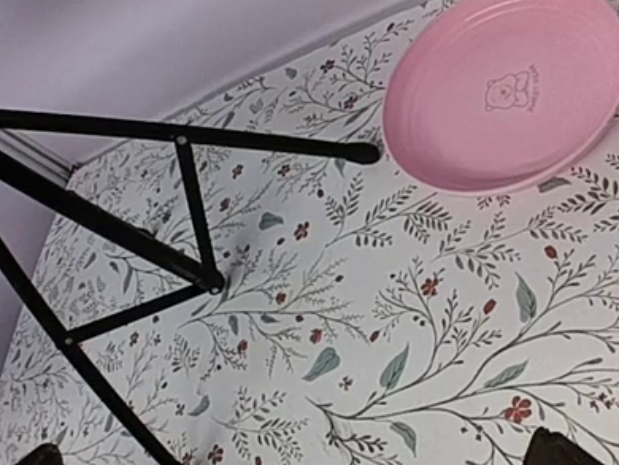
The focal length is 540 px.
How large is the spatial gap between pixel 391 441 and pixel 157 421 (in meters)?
0.25

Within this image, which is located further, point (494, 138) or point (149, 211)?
point (149, 211)

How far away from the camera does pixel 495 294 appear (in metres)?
0.32

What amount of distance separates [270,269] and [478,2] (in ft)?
0.94

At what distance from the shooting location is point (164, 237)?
0.60m

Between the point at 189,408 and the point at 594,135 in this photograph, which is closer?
the point at 594,135

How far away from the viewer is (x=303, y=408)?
14.77 inches

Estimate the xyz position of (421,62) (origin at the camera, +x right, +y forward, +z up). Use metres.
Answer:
(0.094, 0.428, 0.140)

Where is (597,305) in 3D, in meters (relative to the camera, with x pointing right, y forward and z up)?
(0.162, 0.274, -0.043)

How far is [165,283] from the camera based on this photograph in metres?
0.56

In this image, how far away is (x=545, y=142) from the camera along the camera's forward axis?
336 millimetres

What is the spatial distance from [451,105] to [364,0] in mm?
208

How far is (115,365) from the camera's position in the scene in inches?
21.88

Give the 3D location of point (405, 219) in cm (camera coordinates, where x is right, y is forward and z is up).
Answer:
(7.1, 39.4, 0.9)

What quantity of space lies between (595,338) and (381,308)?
151 millimetres

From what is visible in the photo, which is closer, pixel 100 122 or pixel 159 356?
pixel 100 122

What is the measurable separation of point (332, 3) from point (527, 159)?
31.5cm

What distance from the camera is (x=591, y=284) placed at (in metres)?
0.28

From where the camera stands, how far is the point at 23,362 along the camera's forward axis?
0.73 metres

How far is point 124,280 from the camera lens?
62.2 centimetres

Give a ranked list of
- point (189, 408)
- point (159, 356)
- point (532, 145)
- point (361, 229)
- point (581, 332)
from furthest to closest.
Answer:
point (159, 356) > point (189, 408) > point (361, 229) > point (532, 145) > point (581, 332)

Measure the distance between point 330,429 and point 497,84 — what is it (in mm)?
278

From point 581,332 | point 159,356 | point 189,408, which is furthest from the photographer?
point 159,356
